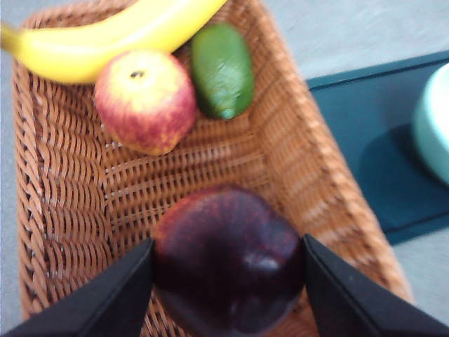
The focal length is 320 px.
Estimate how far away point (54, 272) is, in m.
0.176
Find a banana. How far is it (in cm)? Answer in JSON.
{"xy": [106, 34], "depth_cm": 23.6}
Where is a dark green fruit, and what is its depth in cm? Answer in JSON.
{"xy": [222, 70], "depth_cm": 23.9}
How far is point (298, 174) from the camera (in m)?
0.230
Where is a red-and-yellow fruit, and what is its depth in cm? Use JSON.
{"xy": [146, 100], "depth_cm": 20.5}
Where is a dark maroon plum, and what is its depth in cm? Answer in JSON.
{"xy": [229, 270], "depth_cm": 10.1}
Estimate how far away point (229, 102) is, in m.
0.241
